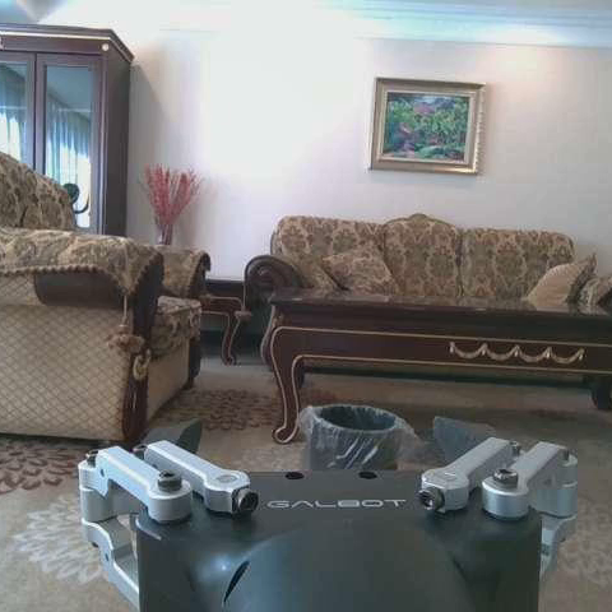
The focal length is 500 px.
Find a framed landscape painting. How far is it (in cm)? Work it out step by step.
Position in the image: (426, 128)
Edges: (374, 123), (480, 129)
Apparent span = sqrt((480 - 374)**2 + (129 - 123)**2) = 106 px
True span ~ 77.1 cm
Depth = focal length * true span / apparent span = 500 * 77.1 / 106 = 363.7 cm
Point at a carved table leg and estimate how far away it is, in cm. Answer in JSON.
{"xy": [604, 388], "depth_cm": 239.7}
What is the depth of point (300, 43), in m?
3.648
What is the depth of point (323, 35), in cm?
364.0
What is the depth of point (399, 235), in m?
3.473
